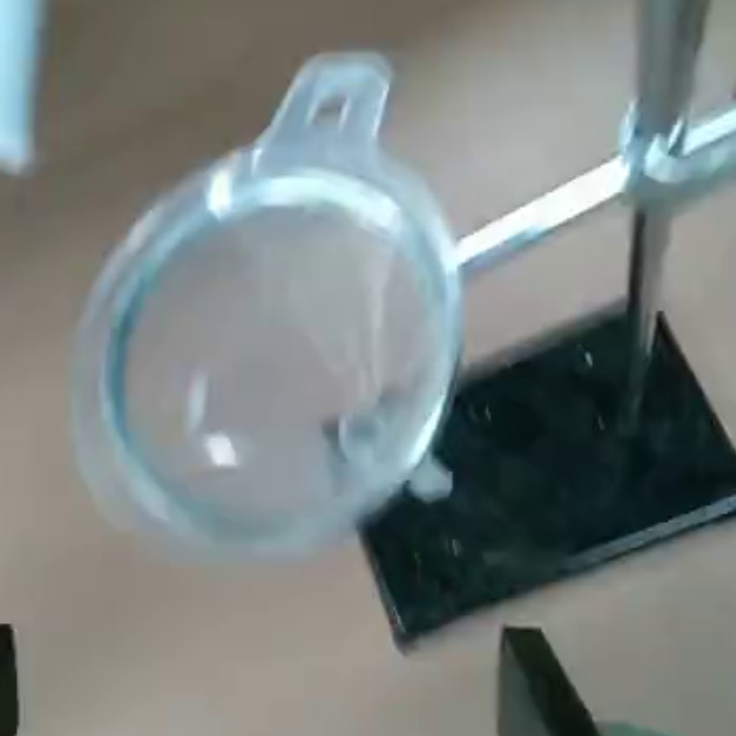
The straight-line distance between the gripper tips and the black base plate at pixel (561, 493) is 12.7 inches.
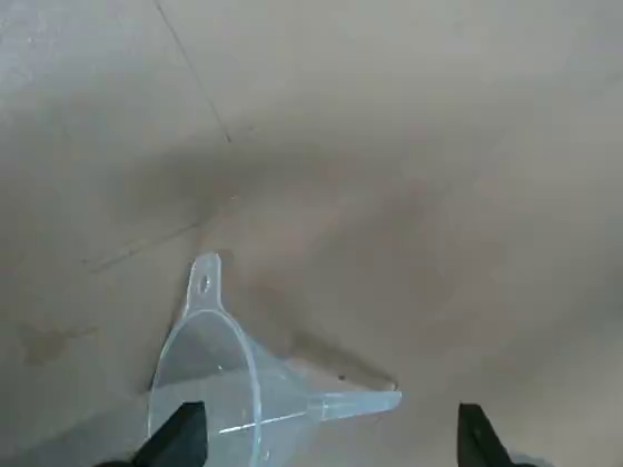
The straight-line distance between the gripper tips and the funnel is 3.2 inches.
